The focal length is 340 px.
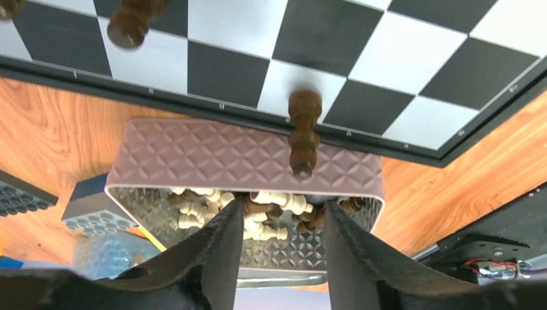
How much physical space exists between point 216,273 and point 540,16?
14.3cm

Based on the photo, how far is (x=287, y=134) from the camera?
0.191 meters

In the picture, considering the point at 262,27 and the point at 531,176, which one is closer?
the point at 262,27

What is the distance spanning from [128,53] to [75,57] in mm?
26

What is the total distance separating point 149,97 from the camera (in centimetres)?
17.8

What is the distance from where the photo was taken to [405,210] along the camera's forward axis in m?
0.310

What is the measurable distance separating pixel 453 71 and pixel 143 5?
12.6 cm

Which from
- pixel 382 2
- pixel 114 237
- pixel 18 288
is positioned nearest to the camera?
pixel 18 288

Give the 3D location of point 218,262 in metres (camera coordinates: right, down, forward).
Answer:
(-0.015, 0.029, 0.092)

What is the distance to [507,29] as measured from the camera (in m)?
0.126

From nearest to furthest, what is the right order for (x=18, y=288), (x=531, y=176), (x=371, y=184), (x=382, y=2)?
(x=18, y=288) → (x=382, y=2) → (x=371, y=184) → (x=531, y=176)

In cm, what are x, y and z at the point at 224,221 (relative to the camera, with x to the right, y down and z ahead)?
(-1.7, 2.3, 11.7)

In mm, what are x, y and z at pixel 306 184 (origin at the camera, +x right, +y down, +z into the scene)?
(19, 17, 191)

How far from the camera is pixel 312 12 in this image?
0.422ft

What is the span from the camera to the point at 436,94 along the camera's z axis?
0.157 m

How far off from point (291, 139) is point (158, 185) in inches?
3.48

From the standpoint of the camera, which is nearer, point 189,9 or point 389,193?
point 189,9

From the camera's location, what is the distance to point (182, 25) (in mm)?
139

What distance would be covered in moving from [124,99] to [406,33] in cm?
13.8

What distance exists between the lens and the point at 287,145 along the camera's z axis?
207 millimetres

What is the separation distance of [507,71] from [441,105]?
30 mm

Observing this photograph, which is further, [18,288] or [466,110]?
[466,110]

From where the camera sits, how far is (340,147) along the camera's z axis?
0.203 m
